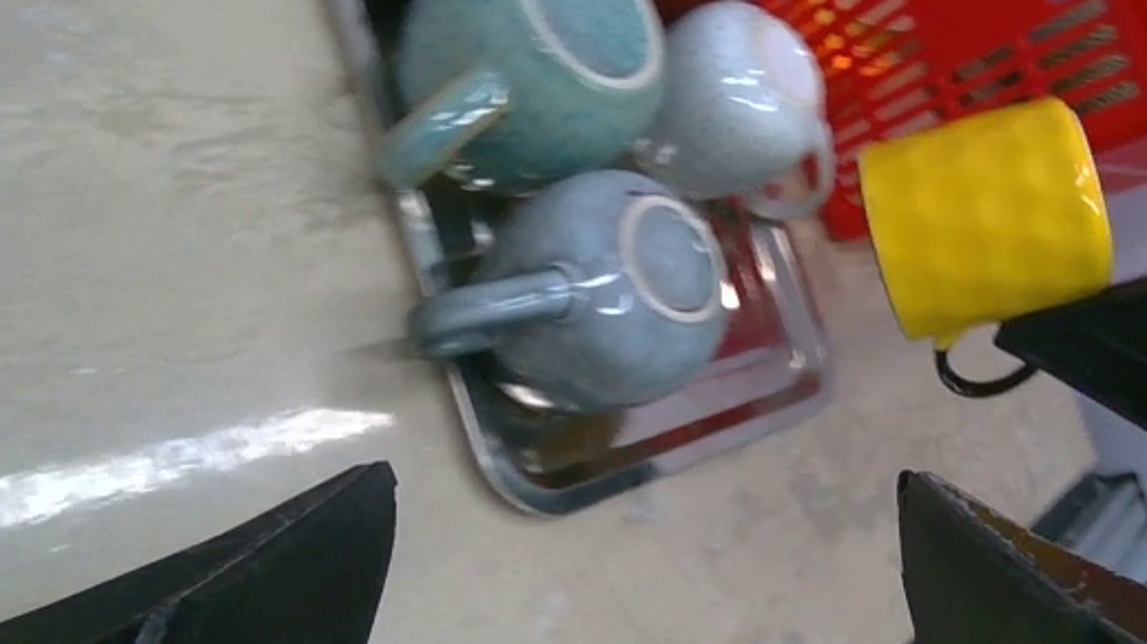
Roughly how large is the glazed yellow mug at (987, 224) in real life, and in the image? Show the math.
Real size ≈ 8.6 cm
Edges: (878, 255), (1102, 192)
Size in pixels = √((1102 − 878)² + (255 − 192)²) = 233 px
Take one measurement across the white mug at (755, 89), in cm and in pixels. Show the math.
Real size ≈ 9.2 cm
Edges: (724, 195), (777, 19)
Size in pixels = √((777 − 724)² + (195 − 19)²) = 184 px
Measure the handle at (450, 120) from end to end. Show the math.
Real size ≈ 5.8 cm
Edges: (381, 178), (502, 77)
Size in pixels = √((502 − 381)² + (178 − 77)²) = 158 px
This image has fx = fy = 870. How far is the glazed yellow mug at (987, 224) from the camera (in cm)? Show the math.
Distance = focal length × real size ÷ size in pixels = 870 × 8.6 ÷ 233 = 32.1 cm
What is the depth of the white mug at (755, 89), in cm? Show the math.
Distance = focal length × real size ÷ size in pixels = 870 × 9.2 ÷ 184 = 43.5 cm
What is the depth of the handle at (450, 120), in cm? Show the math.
Distance = focal length × real size ÷ size in pixels = 870 × 5.8 ÷ 158 = 31.9 cm
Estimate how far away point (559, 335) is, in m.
0.312
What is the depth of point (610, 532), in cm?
38.4
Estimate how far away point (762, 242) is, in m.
0.525
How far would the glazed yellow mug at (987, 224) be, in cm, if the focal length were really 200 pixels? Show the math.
Distance = focal length × real size ÷ size in pixels = 200 × 8.6 ÷ 233 = 7.4 cm
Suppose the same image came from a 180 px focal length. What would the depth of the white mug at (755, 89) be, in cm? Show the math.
Distance = focal length × real size ÷ size in pixels = 180 × 9.2 ÷ 184 = 9.0 cm
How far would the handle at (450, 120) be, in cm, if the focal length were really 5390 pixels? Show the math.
Distance = focal length × real size ÷ size in pixels = 5390 × 5.8 ÷ 158 = 197.9 cm
